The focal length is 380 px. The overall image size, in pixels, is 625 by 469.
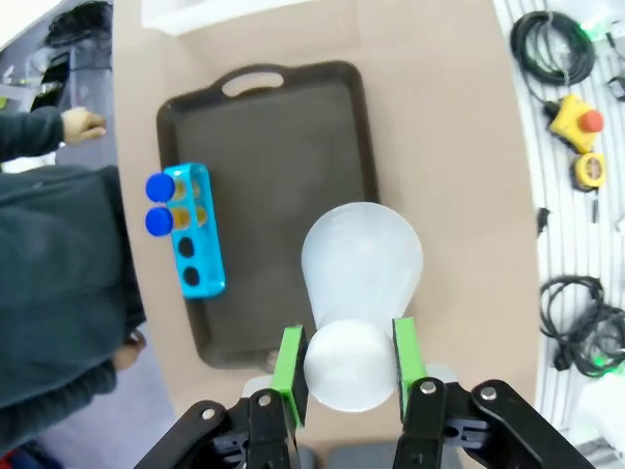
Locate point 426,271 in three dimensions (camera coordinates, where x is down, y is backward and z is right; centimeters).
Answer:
(5.0, -48.8, 15.3)

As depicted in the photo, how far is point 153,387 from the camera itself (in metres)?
1.645

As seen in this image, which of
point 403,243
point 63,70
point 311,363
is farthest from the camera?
point 63,70

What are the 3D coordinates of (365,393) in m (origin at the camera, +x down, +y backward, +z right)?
(0.060, -0.133, 0.020)

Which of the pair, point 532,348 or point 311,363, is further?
point 532,348

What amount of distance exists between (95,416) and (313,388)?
2.285 meters

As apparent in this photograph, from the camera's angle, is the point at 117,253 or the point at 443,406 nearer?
the point at 443,406

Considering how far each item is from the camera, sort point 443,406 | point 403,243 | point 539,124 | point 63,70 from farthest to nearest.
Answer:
point 63,70 > point 539,124 > point 403,243 > point 443,406

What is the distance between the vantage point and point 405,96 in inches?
18.30

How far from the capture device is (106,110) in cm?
147.9

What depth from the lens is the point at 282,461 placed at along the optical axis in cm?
8.2

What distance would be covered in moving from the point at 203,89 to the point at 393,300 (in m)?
0.417

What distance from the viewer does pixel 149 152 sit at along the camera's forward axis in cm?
52.2

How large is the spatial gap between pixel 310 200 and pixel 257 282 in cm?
13.6

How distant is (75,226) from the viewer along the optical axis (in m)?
0.493

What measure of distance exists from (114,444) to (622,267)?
8.073 ft

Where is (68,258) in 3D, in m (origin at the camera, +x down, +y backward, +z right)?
(0.033, -0.471, -0.357)

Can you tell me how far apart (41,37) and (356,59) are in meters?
1.976

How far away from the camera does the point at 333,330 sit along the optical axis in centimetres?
13.7

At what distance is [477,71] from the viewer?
0.446m

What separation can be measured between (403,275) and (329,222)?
0.063m

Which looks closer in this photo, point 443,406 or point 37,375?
point 443,406

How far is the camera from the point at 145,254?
54.1 cm
